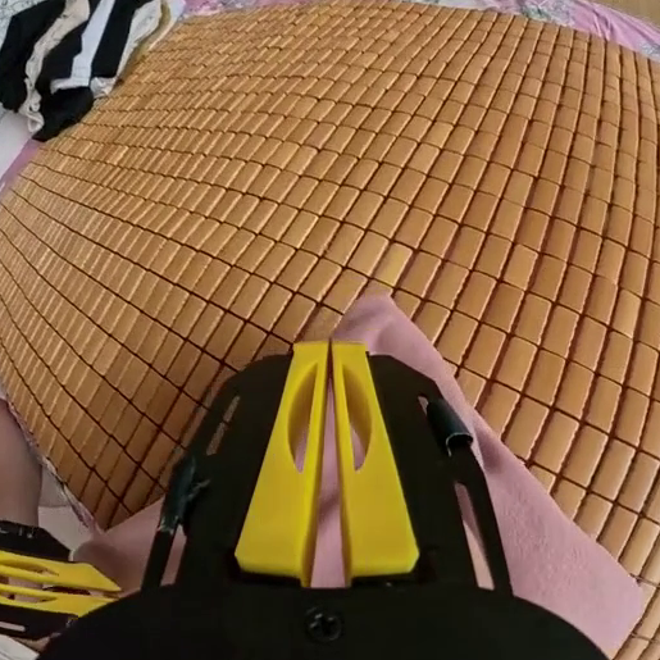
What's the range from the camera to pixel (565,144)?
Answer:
Its depth is about 29.8 centimetres.
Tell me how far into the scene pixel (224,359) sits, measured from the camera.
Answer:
The camera is 30.0 centimetres from pixel (224,359).
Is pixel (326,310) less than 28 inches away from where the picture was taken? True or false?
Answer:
True
